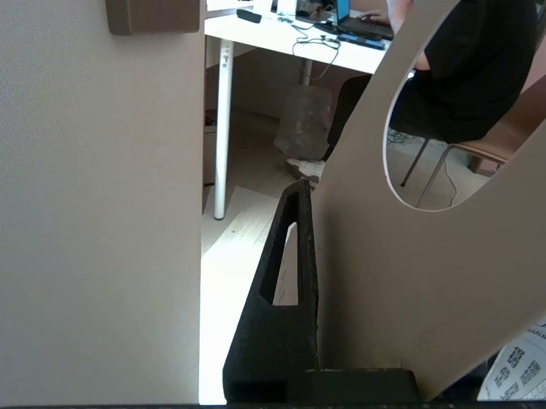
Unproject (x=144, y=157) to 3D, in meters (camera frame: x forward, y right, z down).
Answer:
(0.356, -0.120, -0.044)

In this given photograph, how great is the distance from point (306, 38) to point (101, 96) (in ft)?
2.823

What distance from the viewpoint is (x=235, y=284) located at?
123.0 cm

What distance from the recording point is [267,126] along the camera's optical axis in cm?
221.6

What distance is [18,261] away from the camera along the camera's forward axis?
11.58 inches

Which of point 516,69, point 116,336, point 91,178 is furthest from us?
point 516,69

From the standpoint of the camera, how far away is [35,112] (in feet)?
0.853

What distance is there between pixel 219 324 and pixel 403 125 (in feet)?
3.171

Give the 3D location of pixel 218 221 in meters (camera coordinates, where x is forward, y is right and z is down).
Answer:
(1.489, -0.211, 0.069)

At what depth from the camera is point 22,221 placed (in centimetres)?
28.4

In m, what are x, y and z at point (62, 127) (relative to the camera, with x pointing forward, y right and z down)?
(0.280, -0.154, -0.057)

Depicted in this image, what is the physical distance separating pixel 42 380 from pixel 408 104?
1300mm

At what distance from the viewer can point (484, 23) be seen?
97.4 cm

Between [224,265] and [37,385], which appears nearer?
[37,385]

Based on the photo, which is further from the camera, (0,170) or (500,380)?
(500,380)

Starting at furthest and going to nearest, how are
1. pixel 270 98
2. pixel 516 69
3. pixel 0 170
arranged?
pixel 270 98 → pixel 516 69 → pixel 0 170

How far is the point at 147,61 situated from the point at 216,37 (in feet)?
2.930

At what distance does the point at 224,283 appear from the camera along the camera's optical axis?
1230mm

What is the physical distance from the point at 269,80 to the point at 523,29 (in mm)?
1374

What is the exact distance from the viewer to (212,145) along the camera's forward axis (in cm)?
143.2

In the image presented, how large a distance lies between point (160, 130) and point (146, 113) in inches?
1.00

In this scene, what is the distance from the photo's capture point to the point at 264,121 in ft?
7.402

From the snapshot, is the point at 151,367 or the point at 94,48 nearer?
the point at 94,48
